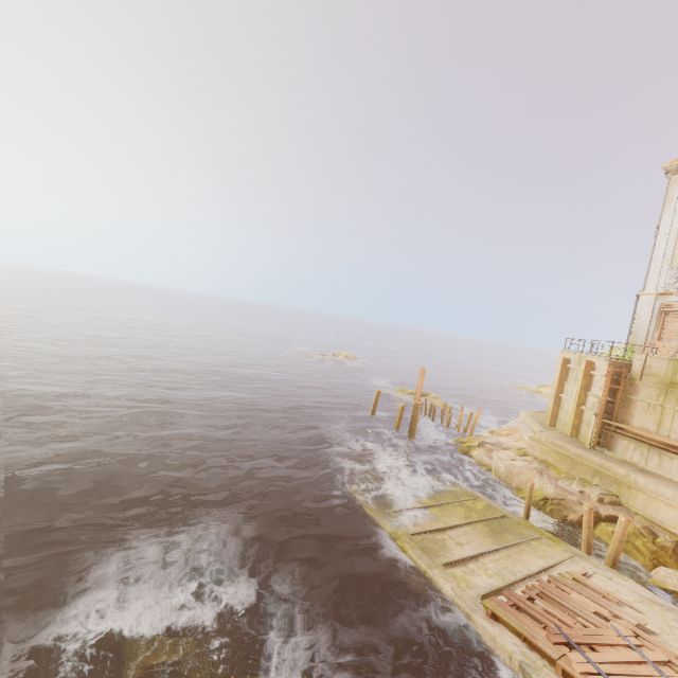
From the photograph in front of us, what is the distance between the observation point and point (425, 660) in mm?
9141

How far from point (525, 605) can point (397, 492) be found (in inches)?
286

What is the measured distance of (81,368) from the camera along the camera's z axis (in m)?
32.0

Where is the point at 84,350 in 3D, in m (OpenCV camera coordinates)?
(-29.66, 1.30, 39.47)

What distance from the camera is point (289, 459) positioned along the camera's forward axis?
794 inches

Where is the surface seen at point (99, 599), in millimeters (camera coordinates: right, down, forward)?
(-6796, 7366, 9602)

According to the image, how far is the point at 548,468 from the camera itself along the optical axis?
61.7 ft

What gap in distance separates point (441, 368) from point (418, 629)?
72781mm

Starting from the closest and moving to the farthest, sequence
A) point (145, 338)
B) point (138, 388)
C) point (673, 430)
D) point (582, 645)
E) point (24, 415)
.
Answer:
point (582, 645), point (673, 430), point (24, 415), point (138, 388), point (145, 338)

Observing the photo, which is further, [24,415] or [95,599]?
[24,415]

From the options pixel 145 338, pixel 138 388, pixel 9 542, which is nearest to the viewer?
pixel 9 542

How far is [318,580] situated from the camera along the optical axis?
11.5 m

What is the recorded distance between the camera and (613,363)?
18.8 m

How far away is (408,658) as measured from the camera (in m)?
9.12

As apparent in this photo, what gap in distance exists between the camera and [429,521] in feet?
47.6

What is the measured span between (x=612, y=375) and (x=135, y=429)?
91.8 ft

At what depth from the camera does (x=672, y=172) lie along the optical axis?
22203 mm

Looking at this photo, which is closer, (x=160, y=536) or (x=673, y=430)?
(x=160, y=536)

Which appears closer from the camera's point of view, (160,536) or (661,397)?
(160,536)

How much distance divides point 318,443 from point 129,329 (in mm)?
52440

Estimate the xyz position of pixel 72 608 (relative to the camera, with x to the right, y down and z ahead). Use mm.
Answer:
(-7239, 7326, 9211)

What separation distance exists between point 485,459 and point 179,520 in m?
17.5

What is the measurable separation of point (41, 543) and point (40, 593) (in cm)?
226
